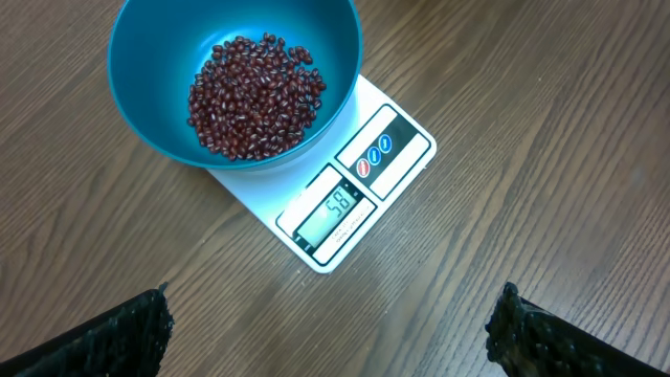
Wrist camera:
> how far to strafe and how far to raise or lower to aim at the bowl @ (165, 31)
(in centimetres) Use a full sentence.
To face the bowl @ (165, 31) head-on, the hand should translate 13.0 cm to the left and 6.7 cm up.
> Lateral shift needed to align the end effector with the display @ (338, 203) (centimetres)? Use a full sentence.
The left-right offset of the display @ (338, 203) with respect to the end effector is 0.2 cm to the right.
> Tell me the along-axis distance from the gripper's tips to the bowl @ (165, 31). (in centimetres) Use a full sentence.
Ignoring sideways offset, the bowl @ (165, 31) is ahead of the fingertips along the gripper's axis by 21.4 cm.
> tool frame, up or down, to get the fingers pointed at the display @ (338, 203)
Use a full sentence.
In the gripper's own frame, pointing straight at the display @ (338, 203) requires the gripper to move down.
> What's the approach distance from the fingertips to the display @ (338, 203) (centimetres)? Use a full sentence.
The gripper's remaining advance to be level with the display @ (338, 203) is 17.9 cm.
